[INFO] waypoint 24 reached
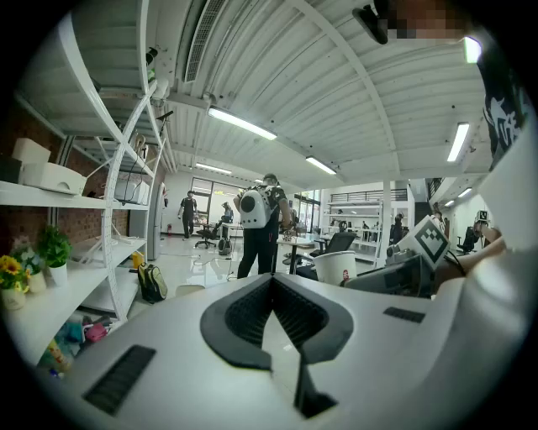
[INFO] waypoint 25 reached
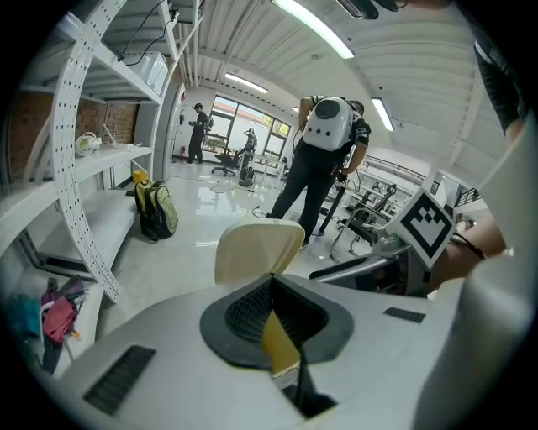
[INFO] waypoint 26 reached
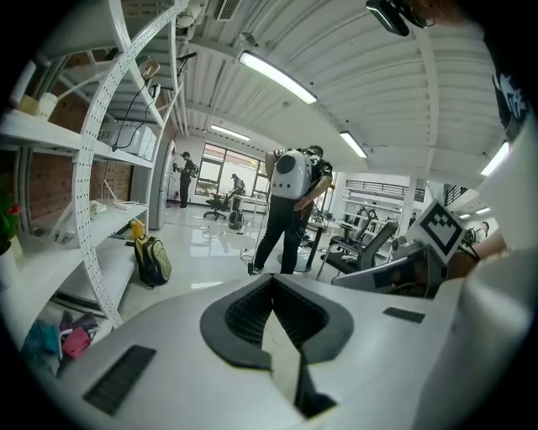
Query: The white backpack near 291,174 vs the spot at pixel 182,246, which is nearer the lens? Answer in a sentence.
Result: The white backpack near 291,174 is in front.
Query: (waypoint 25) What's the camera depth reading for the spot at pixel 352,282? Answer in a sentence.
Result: The spot at pixel 352,282 sits about 0.11 meters away.
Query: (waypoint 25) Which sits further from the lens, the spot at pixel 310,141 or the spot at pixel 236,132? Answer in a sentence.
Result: The spot at pixel 236,132 sits farther back.
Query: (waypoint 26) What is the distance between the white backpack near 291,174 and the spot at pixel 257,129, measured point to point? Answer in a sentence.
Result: I'd say 3.07 meters.
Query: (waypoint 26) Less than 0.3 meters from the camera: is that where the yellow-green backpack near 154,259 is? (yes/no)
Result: no
